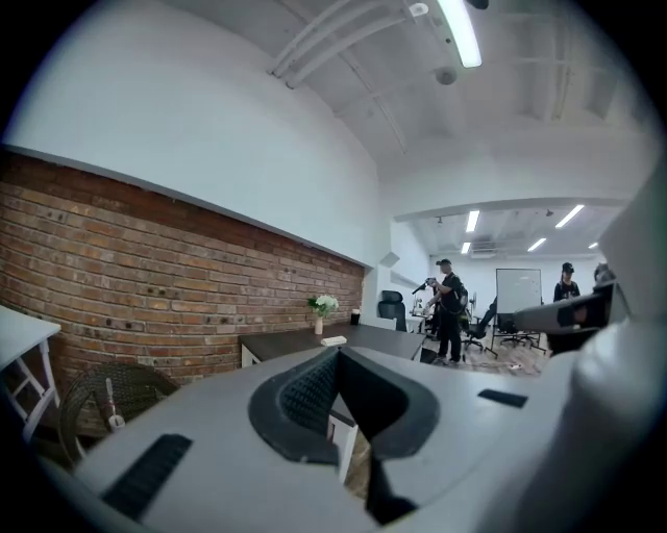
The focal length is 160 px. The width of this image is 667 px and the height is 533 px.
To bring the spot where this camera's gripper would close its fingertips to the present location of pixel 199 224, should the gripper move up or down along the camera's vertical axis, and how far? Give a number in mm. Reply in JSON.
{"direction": "up", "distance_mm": 283}

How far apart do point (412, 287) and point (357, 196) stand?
128.72 inches

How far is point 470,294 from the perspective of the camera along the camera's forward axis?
4.714 meters

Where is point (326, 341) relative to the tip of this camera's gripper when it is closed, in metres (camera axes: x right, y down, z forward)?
(-0.070, 0.384, 0.758)

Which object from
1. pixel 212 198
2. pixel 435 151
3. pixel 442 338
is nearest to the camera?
pixel 212 198

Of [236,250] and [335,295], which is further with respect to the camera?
[335,295]

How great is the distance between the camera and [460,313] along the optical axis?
2173 millimetres

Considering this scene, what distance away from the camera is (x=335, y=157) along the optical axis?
1.388 m

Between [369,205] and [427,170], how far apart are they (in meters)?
0.983

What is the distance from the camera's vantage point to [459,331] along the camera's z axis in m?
2.117

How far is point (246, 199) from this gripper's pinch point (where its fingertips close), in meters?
0.915

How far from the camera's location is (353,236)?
1.570m

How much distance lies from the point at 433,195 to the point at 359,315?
5.628 feet

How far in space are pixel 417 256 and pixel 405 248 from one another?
3.932ft

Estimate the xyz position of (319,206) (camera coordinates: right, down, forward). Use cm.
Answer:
(-14.2, -48.4, 119.7)

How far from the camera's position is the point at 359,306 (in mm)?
1893

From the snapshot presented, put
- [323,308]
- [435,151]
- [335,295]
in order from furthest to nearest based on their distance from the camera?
[435,151]
[335,295]
[323,308]

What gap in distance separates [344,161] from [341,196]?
1.514 feet

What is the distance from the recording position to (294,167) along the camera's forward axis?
1001mm

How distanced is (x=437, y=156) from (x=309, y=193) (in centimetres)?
194.8

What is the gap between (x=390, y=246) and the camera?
6.076 ft

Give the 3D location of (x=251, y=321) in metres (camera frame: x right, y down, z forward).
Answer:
(-0.533, 0.336, 0.882)

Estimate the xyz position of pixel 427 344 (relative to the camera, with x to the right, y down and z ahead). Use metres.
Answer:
(2.260, 1.923, 3.397)

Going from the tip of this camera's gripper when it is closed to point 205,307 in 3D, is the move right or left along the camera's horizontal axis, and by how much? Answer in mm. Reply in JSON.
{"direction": "left", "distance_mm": 705}

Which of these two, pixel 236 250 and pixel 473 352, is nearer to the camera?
pixel 236 250

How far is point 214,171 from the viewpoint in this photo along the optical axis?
1.965 ft

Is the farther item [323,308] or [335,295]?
[335,295]
